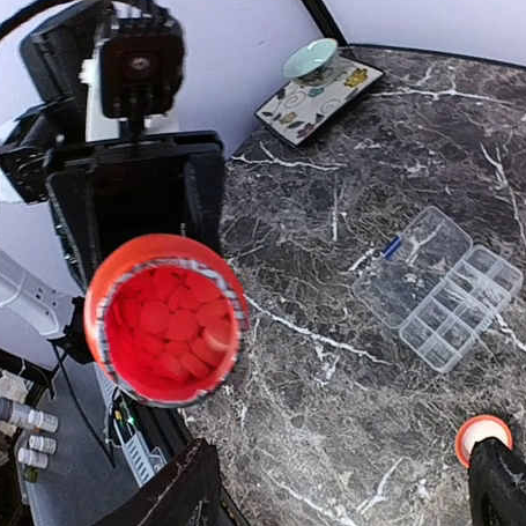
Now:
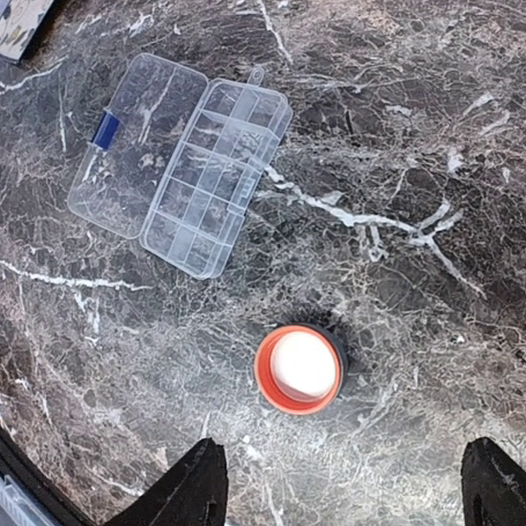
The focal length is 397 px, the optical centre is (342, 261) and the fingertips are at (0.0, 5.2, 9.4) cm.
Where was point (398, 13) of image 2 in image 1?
out of view
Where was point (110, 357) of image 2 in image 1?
[333, 399]
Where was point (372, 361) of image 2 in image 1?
out of view
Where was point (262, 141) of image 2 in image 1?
[499, 297]
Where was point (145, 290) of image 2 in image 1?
[384, 364]
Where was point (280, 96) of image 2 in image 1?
[519, 273]
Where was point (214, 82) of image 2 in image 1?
[476, 246]
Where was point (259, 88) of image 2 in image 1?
[506, 262]
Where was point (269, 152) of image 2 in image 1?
[502, 306]
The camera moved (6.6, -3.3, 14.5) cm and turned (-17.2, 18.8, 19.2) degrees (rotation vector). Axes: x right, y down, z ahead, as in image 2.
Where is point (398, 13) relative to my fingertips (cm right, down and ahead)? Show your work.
Same point in image 1: out of view, so can't triangulate
Depth by eye ≈ 23.5 cm
Right of the camera ≈ 3.8 cm
Down from the camera ≈ -17.1 cm
Offset = (right, down, depth) - fingertips = (3.8, -17.1, 23.5) - (0.0, 5.2, 9.4) = (3.8, -22.3, 14.1) cm
Between the fingers? no
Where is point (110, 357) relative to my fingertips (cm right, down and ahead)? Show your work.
Same point in image 1: (333, 399)
Lens distortion: too large to triangulate
Depth by eye ≈ 26.7 cm
Right of the camera ≈ -18.2 cm
Down from the camera ≈ 7.5 cm
Offset = (right, down, depth) - fingertips = (-18.2, 7.5, 26.7) - (0.0, 5.2, 9.4) = (-18.2, 2.3, 17.3) cm
Between the fingers? no
